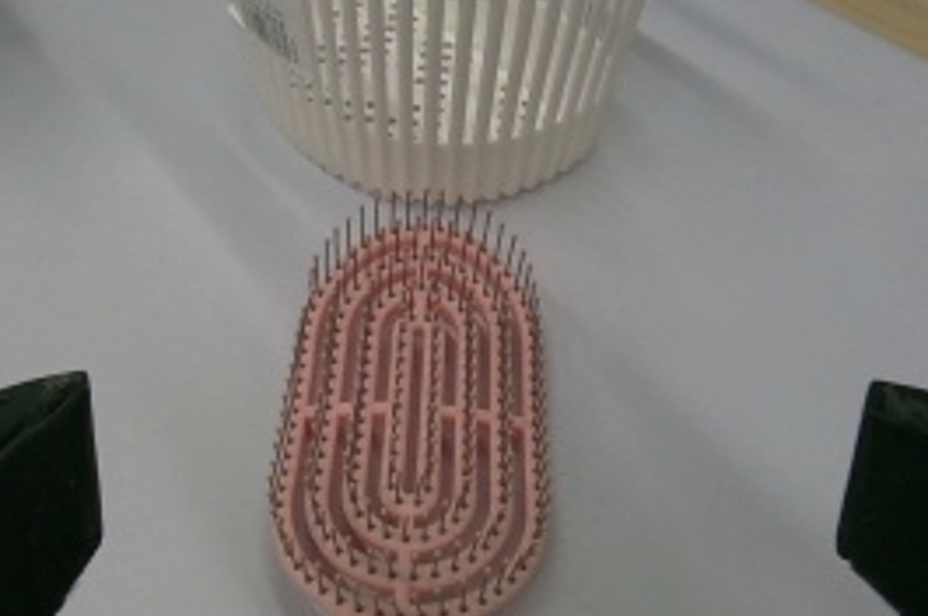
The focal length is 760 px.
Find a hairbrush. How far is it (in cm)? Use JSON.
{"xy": [414, 428], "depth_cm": 20.4}
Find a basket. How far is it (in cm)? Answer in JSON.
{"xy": [439, 61], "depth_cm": 21.2}
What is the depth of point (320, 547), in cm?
18.4
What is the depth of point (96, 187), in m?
0.276
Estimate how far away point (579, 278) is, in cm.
24.8
